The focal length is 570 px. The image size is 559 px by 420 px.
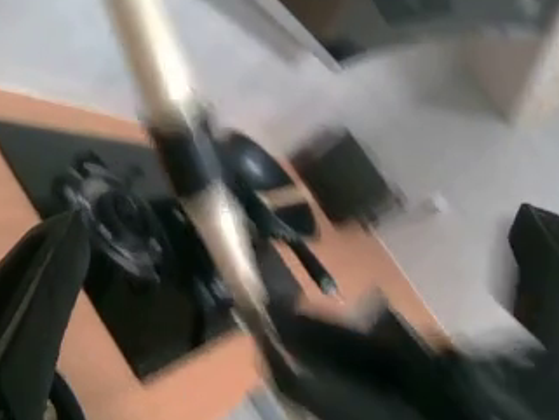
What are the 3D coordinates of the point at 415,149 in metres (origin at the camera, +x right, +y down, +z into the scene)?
(0.488, -0.217, 2.105)

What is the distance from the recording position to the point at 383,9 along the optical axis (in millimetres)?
1007

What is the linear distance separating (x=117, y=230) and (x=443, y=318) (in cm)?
155.5

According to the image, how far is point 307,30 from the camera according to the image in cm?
108.7

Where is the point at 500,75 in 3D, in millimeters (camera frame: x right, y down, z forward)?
(642, -388, 1715)

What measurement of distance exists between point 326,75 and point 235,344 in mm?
880

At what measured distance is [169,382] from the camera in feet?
2.266

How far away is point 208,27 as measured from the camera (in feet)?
3.446

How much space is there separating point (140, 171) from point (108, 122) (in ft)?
0.402

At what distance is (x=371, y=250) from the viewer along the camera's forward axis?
1966 mm

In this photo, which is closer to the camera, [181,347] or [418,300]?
[181,347]

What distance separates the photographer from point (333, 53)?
1180 millimetres

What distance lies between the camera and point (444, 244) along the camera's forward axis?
2.065 metres

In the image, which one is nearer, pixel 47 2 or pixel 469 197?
pixel 47 2

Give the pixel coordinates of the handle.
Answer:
(162,81)

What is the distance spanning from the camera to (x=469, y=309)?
2.030 m

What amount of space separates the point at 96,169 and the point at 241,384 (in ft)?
1.238

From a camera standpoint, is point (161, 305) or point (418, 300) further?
point (418, 300)
